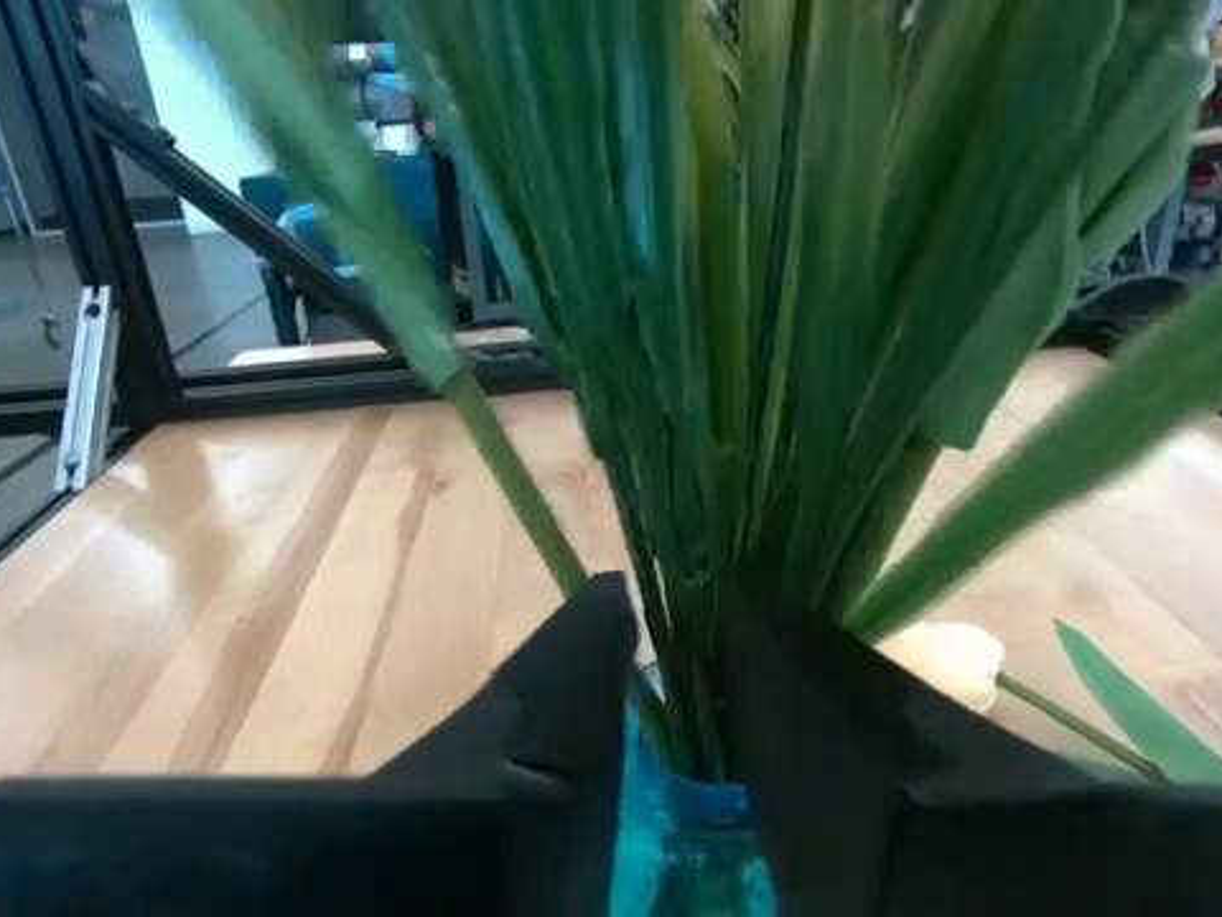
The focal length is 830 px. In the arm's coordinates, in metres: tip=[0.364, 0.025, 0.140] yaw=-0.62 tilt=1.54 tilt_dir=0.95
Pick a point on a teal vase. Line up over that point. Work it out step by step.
Teal vase: at (691, 869)
Where the gripper would land: (683, 604)
Offset right in the picture ≈ -0.002 m
Offset up in the picture ≈ -0.013 m
Picture right, in the arm's axes = (cos(yaw), sin(yaw)) = (cos(-0.62), sin(-0.62)) = (0.814, -0.581)
Picture up, in the arm's axes = (-sin(yaw), cos(yaw)) = (0.581, 0.814)
Move = offset right × picture right + offset up × picture up = -0.002 × (0.814, -0.581) + (-0.013) × (0.581, 0.814) = (-0.009, -0.009) m
Goal = tip + move = (0.364, 0.025) + (-0.009, -0.009) = (0.355, 0.016) m
Distance to move = √((-0.009)² + (-0.009)²) = 0.013 m
Lined up to begin with (within 0.02 m)? 0.013 < 0.02, so yes
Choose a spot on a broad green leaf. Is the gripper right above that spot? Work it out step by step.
Broad green leaf: at (1185, 755)
Where the gripper would land: (683, 604)
Offset right in the picture ≈ 0.159 m
Offset up in the picture ≈ 0.108 m (measured parallel to the ground, though from here the point appears below the landing spot)
Picture right, in the arm's axes = (cos(yaw), sin(yaw)) = (cos(-0.62), sin(-0.62)) = (0.814, -0.581)
Picture up, in the arm's axes = (-sin(yaw), cos(yaw)) = (0.581, 0.814)
Move = offset right × picture right + offset up × picture up = 0.159 × (0.814, -0.581) + 0.108 × (0.581, 0.814) = (0.192, -0.004) m
Goal = tip + move = (0.364, 0.025) + (0.192, -0.004) = (0.556, 0.021) m
Distance to move = √(0.192² + (-0.004)²) = 0.192 m
Lined up (within 0.02 m)? 0.192 ≥ 0.02, so no
